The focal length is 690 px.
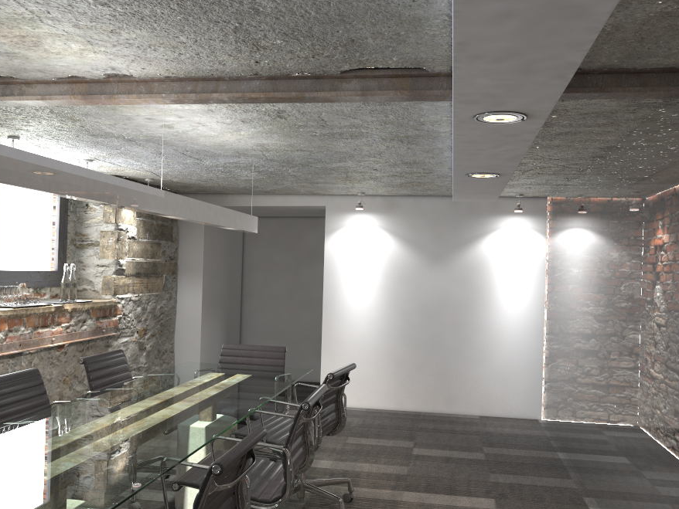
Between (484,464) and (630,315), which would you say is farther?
(484,464)

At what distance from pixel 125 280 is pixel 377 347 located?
2519 millimetres

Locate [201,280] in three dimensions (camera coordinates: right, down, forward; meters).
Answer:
(-1.45, 0.28, 7.19)

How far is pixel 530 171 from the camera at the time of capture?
5037 mm

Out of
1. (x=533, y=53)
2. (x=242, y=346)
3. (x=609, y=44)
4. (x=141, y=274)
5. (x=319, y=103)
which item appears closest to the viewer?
(x=533, y=53)

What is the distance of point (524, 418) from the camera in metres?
6.62

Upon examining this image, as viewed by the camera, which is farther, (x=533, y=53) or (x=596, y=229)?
(x=596, y=229)

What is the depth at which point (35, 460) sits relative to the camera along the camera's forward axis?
2.33 m

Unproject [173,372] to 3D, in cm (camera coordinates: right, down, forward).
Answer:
(-105, 75, 432)

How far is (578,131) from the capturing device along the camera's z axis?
11.8ft

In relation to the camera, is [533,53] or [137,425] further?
[137,425]

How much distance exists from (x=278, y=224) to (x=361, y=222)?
1.83 meters

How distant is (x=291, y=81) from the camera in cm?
272

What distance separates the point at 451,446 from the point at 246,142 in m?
2.97

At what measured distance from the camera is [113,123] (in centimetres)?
373

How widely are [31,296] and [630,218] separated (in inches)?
171

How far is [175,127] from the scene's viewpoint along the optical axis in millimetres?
3790

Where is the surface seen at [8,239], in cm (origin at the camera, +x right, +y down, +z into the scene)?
(-246, -11, 508)

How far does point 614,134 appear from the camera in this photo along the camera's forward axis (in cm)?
364

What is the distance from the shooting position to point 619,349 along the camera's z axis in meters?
3.62

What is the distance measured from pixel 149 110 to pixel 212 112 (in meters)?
0.31

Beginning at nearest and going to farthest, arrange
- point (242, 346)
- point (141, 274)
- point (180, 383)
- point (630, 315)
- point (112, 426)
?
point (112, 426) → point (630, 315) → point (180, 383) → point (242, 346) → point (141, 274)

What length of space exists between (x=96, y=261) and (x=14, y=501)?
4.21 metres
